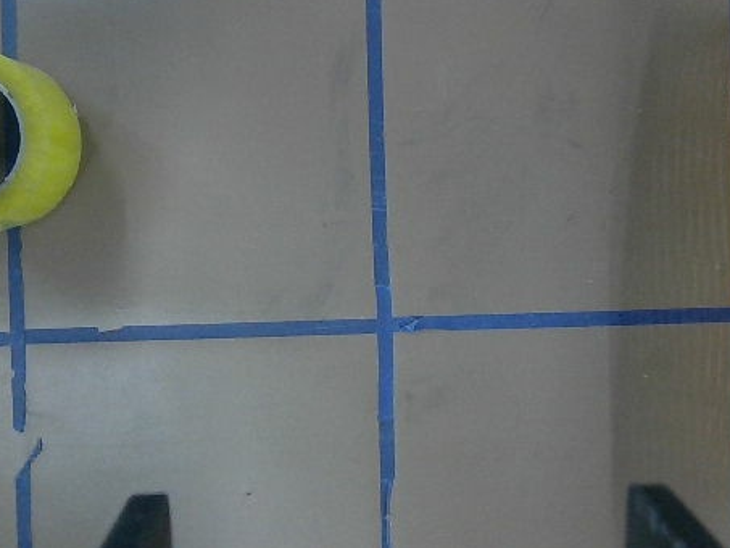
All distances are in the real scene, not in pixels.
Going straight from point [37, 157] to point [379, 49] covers 8.8 inches.
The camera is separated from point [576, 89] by 19.1 inches.
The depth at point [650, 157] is 19.3 inches.
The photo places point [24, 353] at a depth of 19.4 inches.
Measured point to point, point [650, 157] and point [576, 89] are 2.6 inches apart.
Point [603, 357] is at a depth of 19.6 inches.
